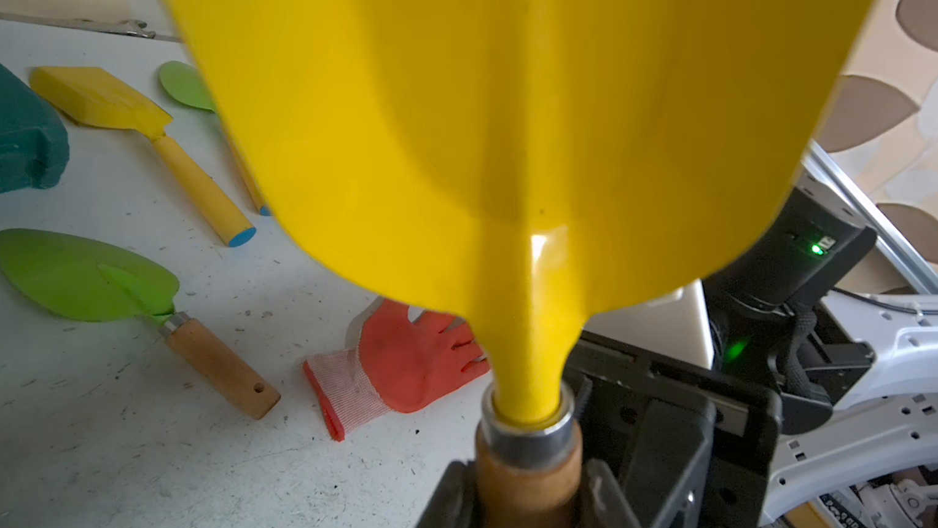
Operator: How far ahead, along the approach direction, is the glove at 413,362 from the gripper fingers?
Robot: 0.254 m
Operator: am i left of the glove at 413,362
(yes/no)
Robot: no
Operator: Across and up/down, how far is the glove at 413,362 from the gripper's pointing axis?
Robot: left 0.114 m and down 0.189 m
